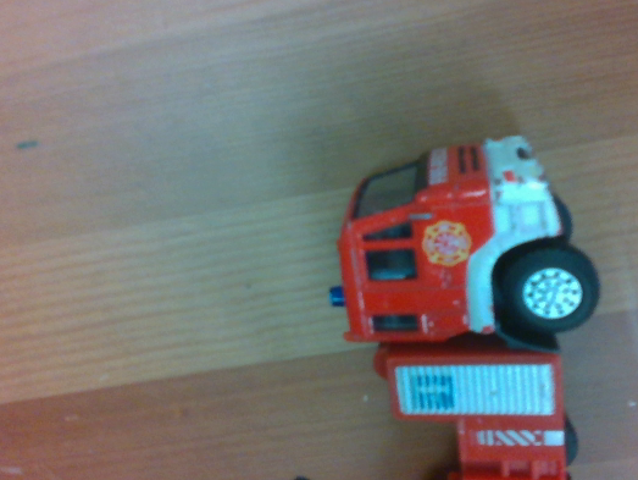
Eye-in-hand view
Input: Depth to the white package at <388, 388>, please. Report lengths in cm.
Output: Not visible
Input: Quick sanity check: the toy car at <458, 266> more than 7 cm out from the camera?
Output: Yep
